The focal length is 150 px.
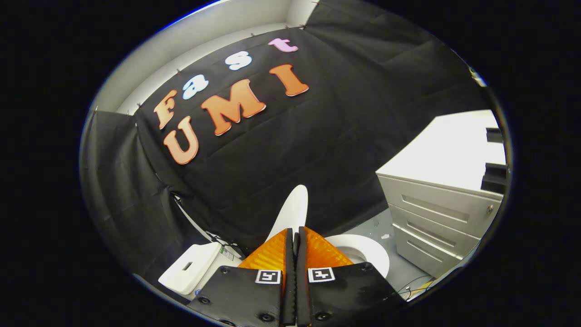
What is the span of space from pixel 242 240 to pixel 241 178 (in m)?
0.72

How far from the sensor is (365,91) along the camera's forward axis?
2.803ft

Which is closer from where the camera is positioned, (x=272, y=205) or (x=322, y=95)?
(x=322, y=95)

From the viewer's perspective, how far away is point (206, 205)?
1044mm

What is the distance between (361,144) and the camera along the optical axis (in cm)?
93.1

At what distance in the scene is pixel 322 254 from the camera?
89mm

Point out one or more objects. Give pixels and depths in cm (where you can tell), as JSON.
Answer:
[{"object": "white plastic toilet lid", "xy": [292, 206]}, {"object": "black cloth wall", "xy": [340, 136], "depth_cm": 91.1}, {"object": "grey floor", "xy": [376, 225], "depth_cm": 98.0}]

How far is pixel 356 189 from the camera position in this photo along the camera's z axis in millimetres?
1003

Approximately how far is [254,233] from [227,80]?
137.3cm

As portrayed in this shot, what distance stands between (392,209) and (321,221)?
69.0cm

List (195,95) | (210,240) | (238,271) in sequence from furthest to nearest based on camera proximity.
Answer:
(210,240) > (195,95) > (238,271)

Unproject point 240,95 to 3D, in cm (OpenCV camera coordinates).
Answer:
(-35.5, -55.8, 81.2)

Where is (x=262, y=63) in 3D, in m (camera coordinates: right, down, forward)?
(-0.232, -0.870, 0.779)

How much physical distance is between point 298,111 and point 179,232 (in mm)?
1287

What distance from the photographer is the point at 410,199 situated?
30.5 centimetres

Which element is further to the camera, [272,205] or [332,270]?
[272,205]

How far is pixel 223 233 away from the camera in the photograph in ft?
3.70

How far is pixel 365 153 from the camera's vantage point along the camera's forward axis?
0.95 meters
